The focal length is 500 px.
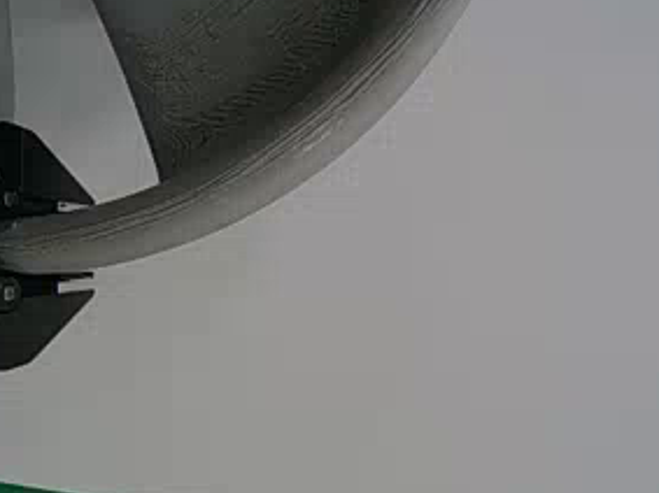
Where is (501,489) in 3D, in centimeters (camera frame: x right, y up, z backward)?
(9.1, -13.0, -27.3)

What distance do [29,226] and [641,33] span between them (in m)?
0.291

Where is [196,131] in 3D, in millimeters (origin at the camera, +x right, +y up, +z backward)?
(-35, 30, -131)

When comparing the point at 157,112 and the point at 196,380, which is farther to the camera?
the point at 196,380

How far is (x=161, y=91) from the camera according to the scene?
0.132m

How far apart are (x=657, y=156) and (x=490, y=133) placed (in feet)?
0.281

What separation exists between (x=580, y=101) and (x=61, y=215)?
0.252 metres

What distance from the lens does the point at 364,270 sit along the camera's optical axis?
10.47 inches

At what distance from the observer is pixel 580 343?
27.0 cm

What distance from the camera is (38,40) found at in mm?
256

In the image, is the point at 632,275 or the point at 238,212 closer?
the point at 238,212

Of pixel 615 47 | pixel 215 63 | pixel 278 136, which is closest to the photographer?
pixel 278 136

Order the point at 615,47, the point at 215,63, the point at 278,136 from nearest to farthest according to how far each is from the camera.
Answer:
the point at 278,136
the point at 215,63
the point at 615,47

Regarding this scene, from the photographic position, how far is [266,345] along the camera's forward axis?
0.876ft

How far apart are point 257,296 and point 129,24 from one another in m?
0.161

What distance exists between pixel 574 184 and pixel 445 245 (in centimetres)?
7.2

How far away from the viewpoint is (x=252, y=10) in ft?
0.435

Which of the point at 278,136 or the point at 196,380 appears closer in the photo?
the point at 278,136

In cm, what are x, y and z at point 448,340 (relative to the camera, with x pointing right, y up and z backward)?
(6.2, -5.0, -26.9)

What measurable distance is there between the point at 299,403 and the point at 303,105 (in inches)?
7.72

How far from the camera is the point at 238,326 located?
0.873ft

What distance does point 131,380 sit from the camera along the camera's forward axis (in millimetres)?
266

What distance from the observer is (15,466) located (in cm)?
26.8
